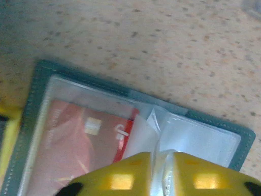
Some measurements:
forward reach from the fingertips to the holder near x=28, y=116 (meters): 0.037
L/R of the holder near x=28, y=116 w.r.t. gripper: left
